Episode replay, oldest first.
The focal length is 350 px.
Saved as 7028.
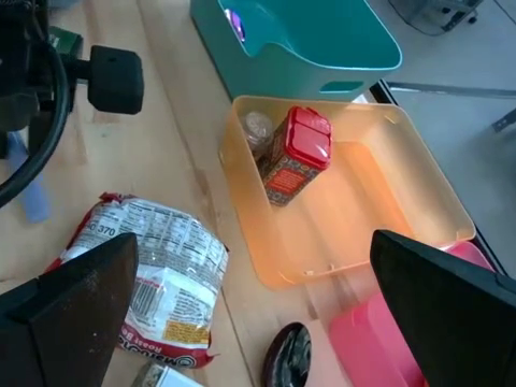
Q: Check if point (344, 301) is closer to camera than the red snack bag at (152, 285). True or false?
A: False.
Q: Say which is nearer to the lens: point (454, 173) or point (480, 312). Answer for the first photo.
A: Point (480, 312).
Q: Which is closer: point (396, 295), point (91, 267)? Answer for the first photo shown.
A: Point (91, 267).
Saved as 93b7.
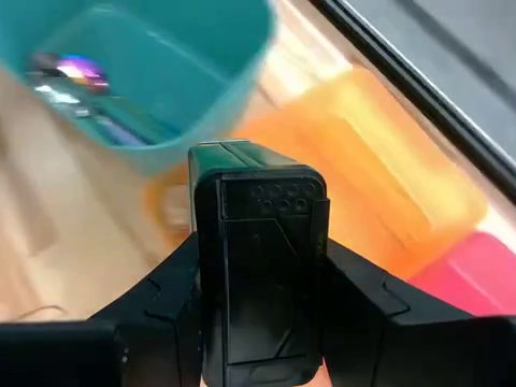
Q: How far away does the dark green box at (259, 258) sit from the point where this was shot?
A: 82 mm.
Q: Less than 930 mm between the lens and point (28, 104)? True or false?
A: True.
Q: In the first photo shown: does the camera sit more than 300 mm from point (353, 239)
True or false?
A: True.
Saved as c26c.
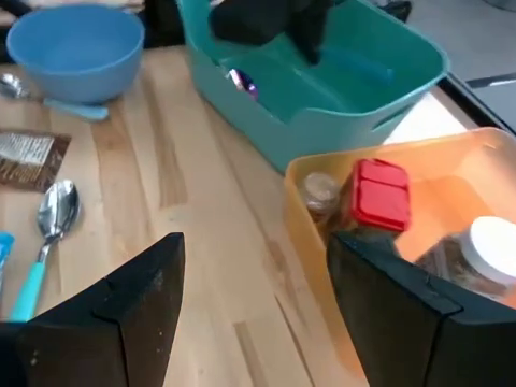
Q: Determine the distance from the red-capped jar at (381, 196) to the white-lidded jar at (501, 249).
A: 85 mm.
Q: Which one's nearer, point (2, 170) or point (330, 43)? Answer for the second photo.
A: Point (2, 170).
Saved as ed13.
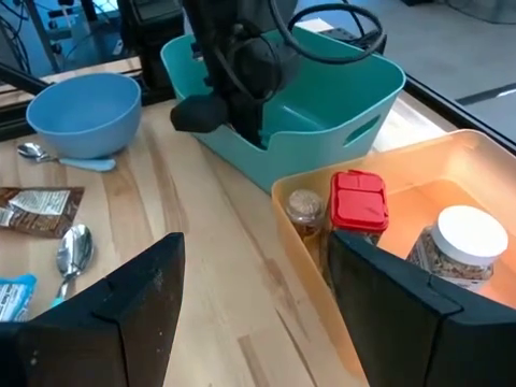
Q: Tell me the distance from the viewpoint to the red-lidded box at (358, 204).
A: 308 mm.
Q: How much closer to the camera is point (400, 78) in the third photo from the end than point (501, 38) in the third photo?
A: 2053 mm.
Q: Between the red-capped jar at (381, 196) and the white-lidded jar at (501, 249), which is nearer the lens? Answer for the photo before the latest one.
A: The white-lidded jar.
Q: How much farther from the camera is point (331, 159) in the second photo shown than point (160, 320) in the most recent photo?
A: 313 mm.
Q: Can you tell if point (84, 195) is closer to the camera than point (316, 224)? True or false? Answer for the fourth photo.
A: False.
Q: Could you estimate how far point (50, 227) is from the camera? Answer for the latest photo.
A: 384 mm.
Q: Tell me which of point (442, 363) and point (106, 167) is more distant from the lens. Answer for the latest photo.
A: Point (106, 167).
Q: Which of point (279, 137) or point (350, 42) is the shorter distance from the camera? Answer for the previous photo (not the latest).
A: Point (279, 137).
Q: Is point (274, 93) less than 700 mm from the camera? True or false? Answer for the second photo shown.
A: True.
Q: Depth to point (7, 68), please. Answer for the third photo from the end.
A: 366 mm.
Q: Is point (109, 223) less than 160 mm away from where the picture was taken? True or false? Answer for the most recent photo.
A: False.
